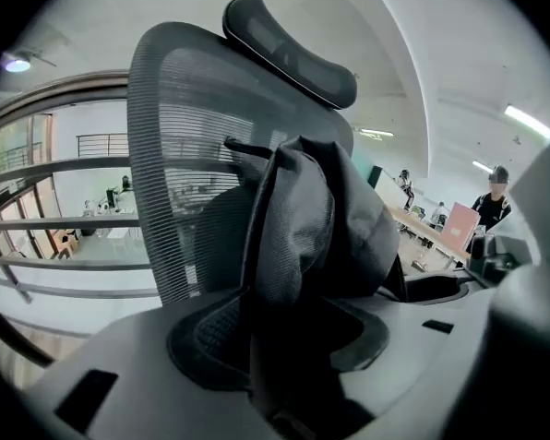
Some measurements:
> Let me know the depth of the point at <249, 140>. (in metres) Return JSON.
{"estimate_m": 0.202}
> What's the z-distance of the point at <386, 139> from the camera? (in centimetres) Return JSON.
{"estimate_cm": 365.3}
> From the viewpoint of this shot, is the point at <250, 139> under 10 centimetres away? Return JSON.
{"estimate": false}
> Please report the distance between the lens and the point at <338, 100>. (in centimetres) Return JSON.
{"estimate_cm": 26.9}
